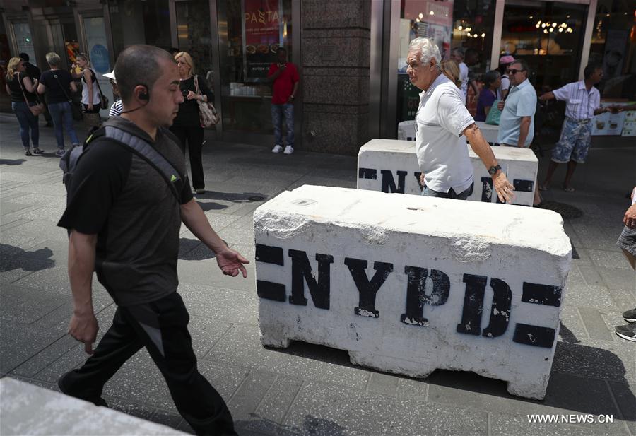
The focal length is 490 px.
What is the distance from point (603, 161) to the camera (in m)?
9.38

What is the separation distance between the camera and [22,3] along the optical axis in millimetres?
13641

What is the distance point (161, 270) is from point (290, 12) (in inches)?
334

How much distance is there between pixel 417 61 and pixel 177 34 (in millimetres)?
8971

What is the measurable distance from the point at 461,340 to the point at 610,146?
396 inches

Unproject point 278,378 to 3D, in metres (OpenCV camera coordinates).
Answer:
(-0.23, 0.95, 2.89)

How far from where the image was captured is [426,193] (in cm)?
366

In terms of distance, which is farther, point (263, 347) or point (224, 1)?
point (224, 1)

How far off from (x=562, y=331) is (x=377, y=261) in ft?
5.26

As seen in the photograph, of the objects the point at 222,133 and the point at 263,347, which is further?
the point at 222,133

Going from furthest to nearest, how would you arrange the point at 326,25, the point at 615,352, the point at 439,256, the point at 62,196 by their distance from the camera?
the point at 326,25 → the point at 62,196 → the point at 615,352 → the point at 439,256

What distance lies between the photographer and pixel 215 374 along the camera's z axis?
9.55 feet

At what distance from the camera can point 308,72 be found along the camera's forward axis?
369 inches

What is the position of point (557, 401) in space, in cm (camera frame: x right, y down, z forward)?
(133, 102, 271)

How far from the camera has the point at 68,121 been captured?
29.8 ft

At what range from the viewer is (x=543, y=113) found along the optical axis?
1033 centimetres

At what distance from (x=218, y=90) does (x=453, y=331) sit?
9098mm

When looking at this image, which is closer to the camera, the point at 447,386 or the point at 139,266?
the point at 139,266

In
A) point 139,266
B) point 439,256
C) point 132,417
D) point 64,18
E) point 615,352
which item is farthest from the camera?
point 64,18

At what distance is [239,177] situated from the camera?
7.73m

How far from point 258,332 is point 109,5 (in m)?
11.1

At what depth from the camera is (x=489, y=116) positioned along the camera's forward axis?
6.85m

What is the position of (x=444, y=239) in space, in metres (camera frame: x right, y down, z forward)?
(0.68, 0.12, 2.62)
